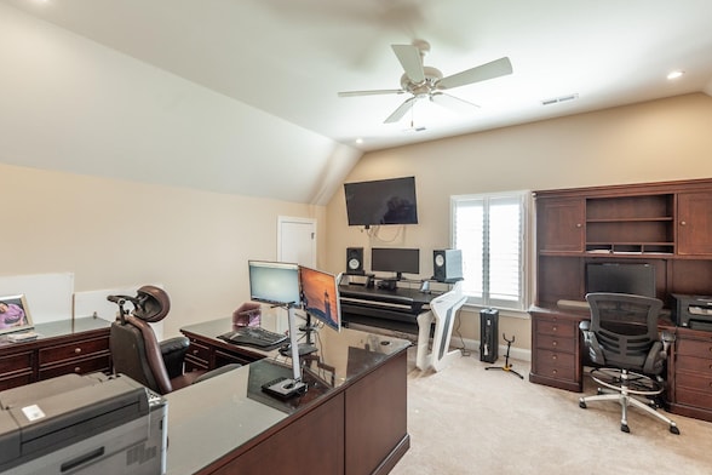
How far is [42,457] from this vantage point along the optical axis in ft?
2.66

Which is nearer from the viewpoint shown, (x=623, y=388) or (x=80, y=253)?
(x=623, y=388)

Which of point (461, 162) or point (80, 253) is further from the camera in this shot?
point (461, 162)

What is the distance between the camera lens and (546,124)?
4.05m

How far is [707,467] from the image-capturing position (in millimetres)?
2155

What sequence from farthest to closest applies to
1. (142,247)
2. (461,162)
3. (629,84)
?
(461,162) → (142,247) → (629,84)

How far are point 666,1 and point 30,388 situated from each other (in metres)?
3.62

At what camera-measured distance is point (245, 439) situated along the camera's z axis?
49.3 inches

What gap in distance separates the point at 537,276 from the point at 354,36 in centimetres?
322

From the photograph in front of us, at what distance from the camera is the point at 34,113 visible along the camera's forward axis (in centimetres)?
273

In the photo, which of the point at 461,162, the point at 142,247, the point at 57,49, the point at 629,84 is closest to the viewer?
the point at 57,49

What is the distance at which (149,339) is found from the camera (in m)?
1.79

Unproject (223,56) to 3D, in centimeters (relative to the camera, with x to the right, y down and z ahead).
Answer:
(-106, -145, 272)

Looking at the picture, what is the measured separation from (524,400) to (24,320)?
4.40 metres

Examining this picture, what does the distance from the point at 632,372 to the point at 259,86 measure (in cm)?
468

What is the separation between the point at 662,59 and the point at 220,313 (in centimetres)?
530

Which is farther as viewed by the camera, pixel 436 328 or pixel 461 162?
pixel 461 162

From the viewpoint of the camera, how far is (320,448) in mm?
1588

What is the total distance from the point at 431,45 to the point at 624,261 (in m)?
2.99

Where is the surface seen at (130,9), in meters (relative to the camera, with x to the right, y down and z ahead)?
(-1.44, -1.46, 2.19)

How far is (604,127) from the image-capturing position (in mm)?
3691

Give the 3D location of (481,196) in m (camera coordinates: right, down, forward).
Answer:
(1.68, -0.54, 4.41)

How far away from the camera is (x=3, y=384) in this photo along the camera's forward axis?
8.11 feet
